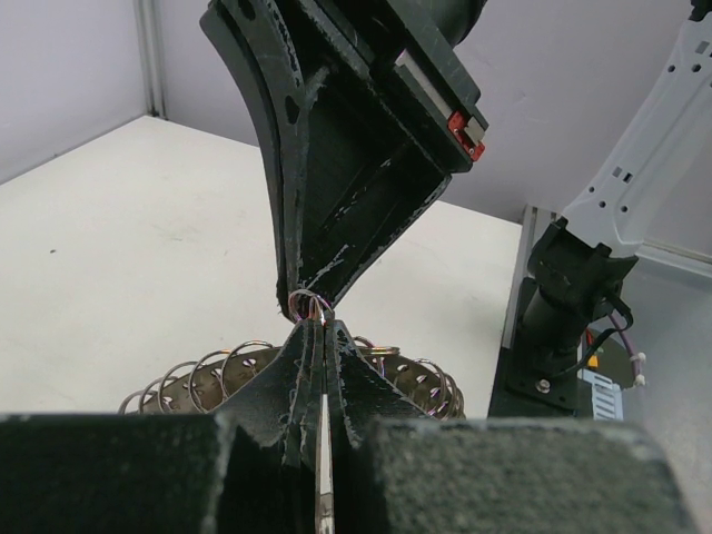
Determine whether the spot at (684,246) or the spot at (368,152) is closer to the camera. Reply in plain English.
Answer: Looking at the spot at (684,246) and the spot at (368,152), the camera sits closer to the spot at (368,152).
How far from the camera would you say the spot at (302,213) is in cm? Reply in plain English.
Answer: From where the picture was taken, the spot at (302,213) is about 17.5 cm away.
I need to know which is nearer the camera, the spot at (256,234) or the spot at (352,142). Reply in plain English.
Answer: Between the spot at (256,234) and the spot at (352,142), the one more in the foreground is the spot at (352,142).
Compute the depth of the spot at (475,29) in camera coordinates. [cm] Reply in plain English.
Answer: The camera is separated from the spot at (475,29) by 68.2 cm.
